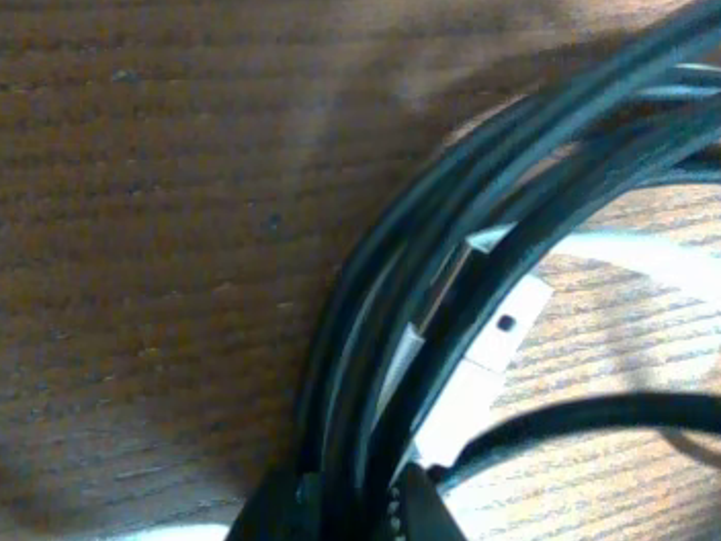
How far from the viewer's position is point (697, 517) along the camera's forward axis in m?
0.13

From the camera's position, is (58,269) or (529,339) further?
(529,339)

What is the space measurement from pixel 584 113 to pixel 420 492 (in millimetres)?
52

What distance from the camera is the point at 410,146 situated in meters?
0.09

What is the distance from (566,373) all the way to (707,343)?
0.03 metres

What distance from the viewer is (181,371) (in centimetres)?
8.9

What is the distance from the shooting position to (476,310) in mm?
88

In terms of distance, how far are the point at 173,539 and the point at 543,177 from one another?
0.239 ft

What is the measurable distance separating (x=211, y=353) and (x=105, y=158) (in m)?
0.03

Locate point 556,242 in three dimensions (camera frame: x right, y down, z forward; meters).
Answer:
(0.026, -0.004, 0.089)

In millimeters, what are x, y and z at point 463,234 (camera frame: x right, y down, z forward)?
(13, -5, 86)

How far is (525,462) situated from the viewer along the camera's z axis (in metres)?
0.11

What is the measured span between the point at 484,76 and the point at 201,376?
57 millimetres

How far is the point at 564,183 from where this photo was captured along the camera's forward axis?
0.09m

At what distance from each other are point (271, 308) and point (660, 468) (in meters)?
0.08

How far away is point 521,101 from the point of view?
0.290ft

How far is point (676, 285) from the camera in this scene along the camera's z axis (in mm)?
114

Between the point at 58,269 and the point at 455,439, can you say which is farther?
the point at 455,439

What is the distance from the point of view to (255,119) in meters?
0.08

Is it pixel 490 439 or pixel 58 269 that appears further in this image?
pixel 490 439

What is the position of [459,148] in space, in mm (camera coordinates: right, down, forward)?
(13, -16, 87)
